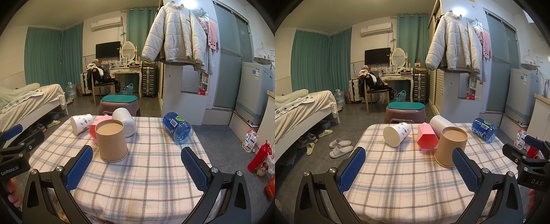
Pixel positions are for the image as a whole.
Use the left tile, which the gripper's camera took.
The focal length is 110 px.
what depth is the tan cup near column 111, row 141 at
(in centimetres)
about 23.1 centimetres

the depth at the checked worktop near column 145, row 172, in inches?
about 8.9 inches

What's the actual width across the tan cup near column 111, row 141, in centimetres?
about 7.1 centimetres

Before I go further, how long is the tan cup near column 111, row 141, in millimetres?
about 115 millimetres

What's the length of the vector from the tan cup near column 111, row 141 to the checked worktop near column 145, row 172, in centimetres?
about 11.0 centimetres

